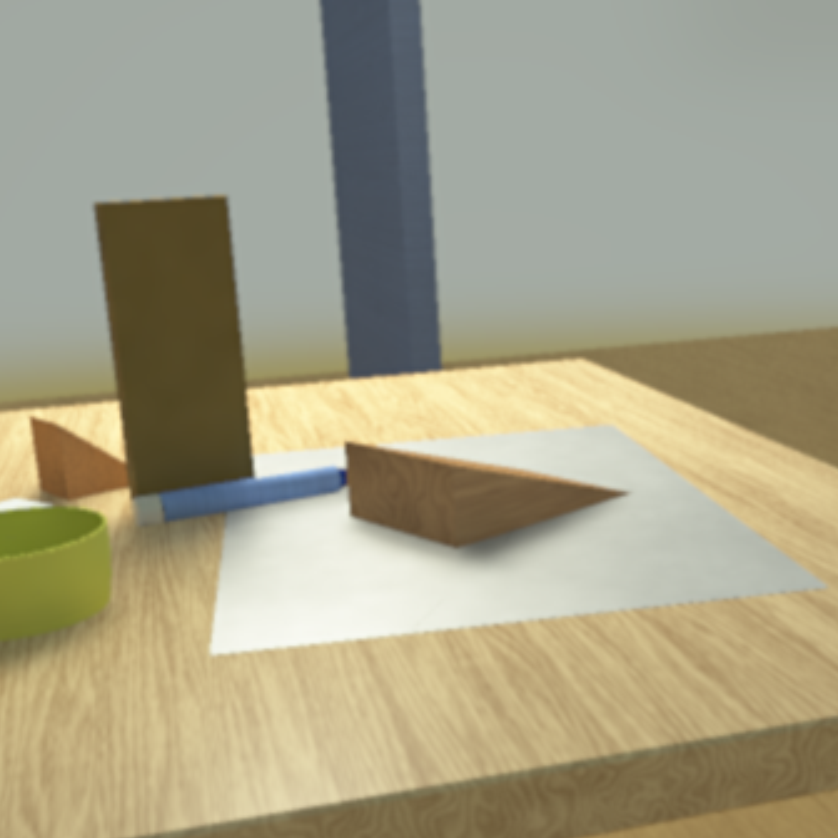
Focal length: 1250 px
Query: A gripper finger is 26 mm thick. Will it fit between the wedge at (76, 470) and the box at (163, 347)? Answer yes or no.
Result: Yes.
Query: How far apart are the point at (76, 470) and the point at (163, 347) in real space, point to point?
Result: 120 mm.
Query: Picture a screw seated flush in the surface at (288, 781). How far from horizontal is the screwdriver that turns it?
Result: 90 deg.
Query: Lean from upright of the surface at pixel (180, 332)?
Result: 0 deg.
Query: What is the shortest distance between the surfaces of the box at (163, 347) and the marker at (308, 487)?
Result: 6 mm.
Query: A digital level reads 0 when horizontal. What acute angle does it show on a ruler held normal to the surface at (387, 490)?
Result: 0 deg.
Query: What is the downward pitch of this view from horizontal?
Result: 12 deg.
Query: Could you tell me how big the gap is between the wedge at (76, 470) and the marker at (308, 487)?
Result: 84 mm.
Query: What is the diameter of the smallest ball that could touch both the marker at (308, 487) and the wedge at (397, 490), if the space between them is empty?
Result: 43 mm.
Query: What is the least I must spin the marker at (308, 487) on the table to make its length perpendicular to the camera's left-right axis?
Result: 66 deg.
